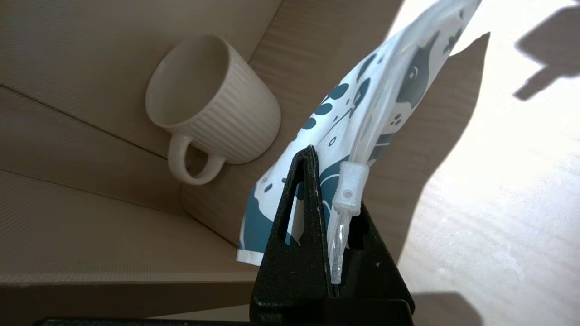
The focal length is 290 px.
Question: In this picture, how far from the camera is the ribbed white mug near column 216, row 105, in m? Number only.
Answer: 0.224

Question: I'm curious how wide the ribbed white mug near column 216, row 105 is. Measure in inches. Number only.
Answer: 3.6

